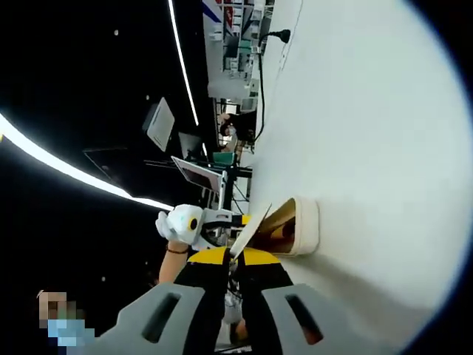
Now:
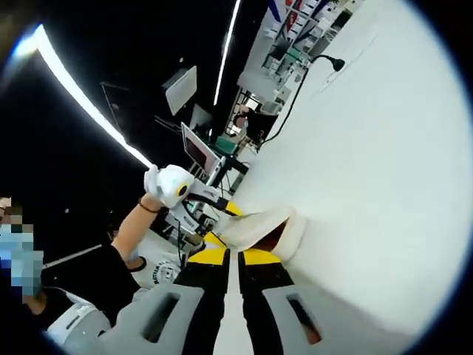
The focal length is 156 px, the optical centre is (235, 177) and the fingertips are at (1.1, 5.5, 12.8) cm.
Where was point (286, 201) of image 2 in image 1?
[296, 192]
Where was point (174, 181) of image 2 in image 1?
[182, 219]
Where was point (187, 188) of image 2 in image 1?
[198, 220]
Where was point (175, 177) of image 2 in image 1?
[182, 215]
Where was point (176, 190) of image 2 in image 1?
[187, 226]
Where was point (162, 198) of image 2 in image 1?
[180, 237]
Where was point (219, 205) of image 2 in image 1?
[236, 223]
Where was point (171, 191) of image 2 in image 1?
[183, 229]
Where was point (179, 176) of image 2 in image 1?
[185, 212]
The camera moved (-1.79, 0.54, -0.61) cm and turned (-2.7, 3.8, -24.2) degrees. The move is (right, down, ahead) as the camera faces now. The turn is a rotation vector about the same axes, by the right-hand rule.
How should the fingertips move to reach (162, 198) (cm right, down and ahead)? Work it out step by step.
Same point in image 1: (180, 237)
Lens distortion: too large to triangulate
Depth by eye ~ 25.3 cm
Right of the camera ~ -12.8 cm
Down from the camera ~ 3.8 cm
From the fingertips = (right, down, depth) - fingertips = (-12.8, 3.8, 25.3) - (1.1, 5.5, 12.8) = (-13.9, -1.7, 12.5) cm
Would the fingertips close on that exact spot? no
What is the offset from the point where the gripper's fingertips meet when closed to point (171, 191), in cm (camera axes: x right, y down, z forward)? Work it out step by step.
Same point in image 1: (183, 229)
Lens distortion: too large to triangulate
Depth by eye ~ 24.6 cm
Right of the camera ~ -10.6 cm
Down from the camera ~ 2.5 cm
From the fingertips = (right, down, depth) - fingertips = (-10.6, 2.5, 24.6) - (1.1, 5.5, 12.8) = (-11.7, -3.0, 11.8) cm
Would the fingertips close on that exact spot? no
